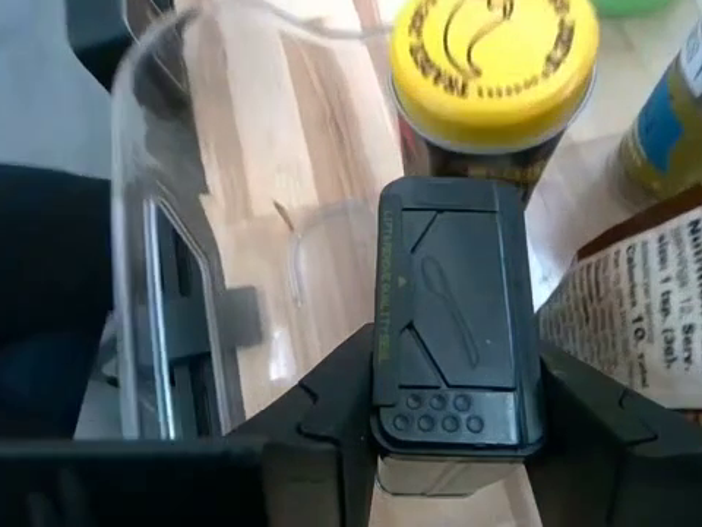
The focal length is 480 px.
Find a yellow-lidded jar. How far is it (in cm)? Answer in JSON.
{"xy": [489, 66], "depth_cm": 10.3}
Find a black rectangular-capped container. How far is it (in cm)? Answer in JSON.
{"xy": [457, 316], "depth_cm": 8.4}
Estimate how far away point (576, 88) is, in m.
0.103
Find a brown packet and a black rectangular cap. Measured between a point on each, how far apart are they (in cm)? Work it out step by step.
Brown packet: pixel (696, 322), depth ~ 9.2 cm
Black rectangular cap: pixel (392, 352), depth ~ 8.1 cm
Offset across the image ~ 5.9 cm
Depth offset = 9.2 - 8.1 = 1.1 cm
Distance = sqrt(offset across the image**2 + depth offset**2) = sqrt(5.9**2 + 1.1**2) = 6.0 cm
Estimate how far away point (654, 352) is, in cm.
10.0
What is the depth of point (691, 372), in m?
0.091
